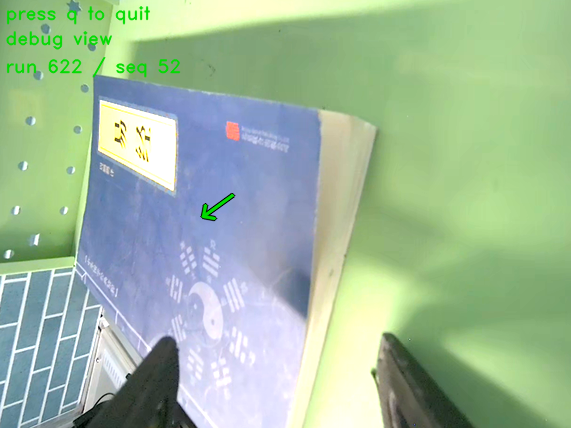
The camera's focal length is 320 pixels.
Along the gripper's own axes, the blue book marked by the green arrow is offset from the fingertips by 2.6 cm to the left, 1.4 cm up and 4.5 cm forward.
